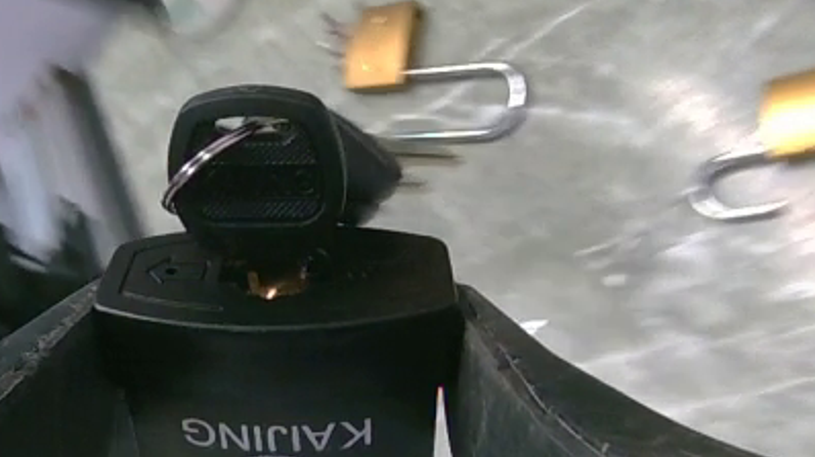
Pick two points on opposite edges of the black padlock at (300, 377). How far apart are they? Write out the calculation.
True size ≈ 5.3 cm
Opposite edges: (118, 385), (449, 372)
Apparent size = √((449 − 118)² + (385 − 372)²) = 331 px
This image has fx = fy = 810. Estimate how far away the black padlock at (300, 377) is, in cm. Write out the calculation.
Distance from the camera = focal length × true size ÷ apparent size = 810 × 5.3 ÷ 331 = 13.0 cm
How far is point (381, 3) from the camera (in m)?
0.540
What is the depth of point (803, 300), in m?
0.326
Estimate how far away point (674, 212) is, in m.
0.371
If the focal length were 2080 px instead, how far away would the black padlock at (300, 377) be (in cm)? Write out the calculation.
Distance from the camera = focal length × true size ÷ apparent size = 2080 × 5.3 ÷ 331 = 33.3 cm
